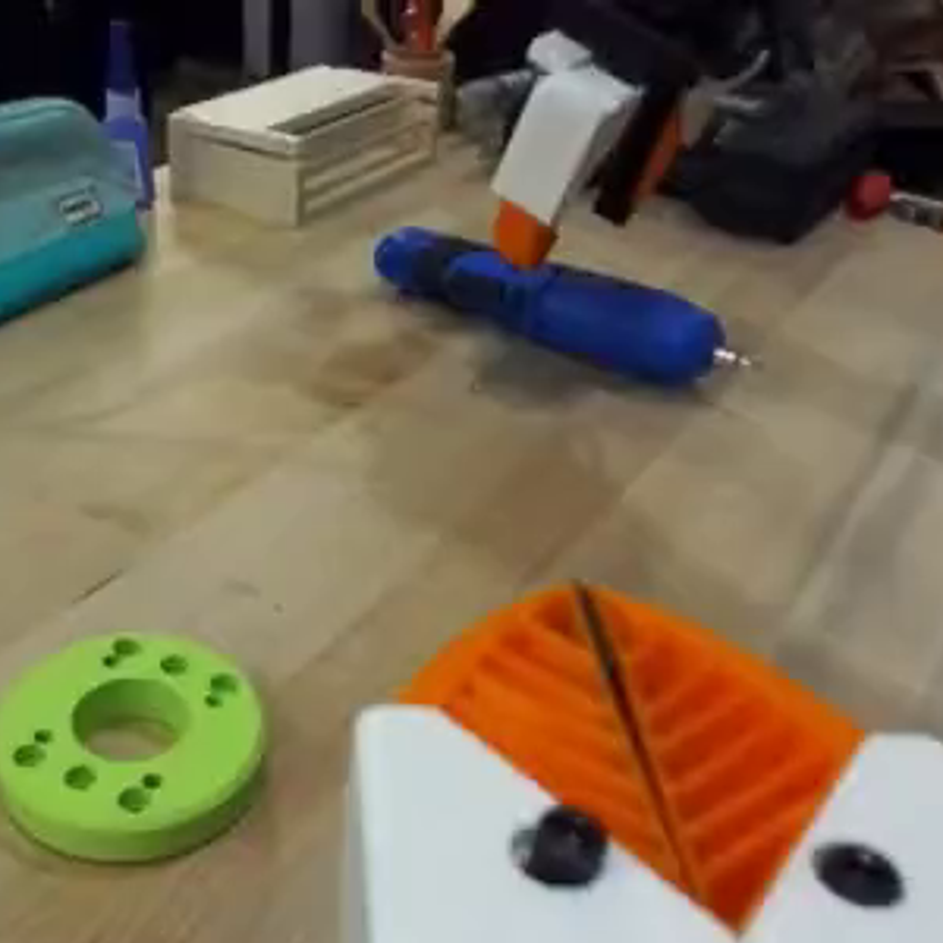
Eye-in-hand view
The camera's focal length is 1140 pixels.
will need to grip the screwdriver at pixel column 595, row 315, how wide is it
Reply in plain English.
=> The screwdriver at pixel column 595, row 315 is approximately 1.6 inches in width.
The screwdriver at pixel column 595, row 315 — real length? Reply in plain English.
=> Taking its longest dimension, the screwdriver at pixel column 595, row 315 measures about 8.8 inches.
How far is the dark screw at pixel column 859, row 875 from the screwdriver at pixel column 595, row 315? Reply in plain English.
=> distance from the dark screw at pixel column 859, row 875 to the screwdriver at pixel column 595, row 315 is roughly 20.0 inches
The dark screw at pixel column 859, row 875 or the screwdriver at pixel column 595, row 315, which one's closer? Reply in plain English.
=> Weighing the screwdriver at pixel column 595, row 315 against the dark screw at pixel column 859, row 875 for camera distance, the nearer is the dark screw.
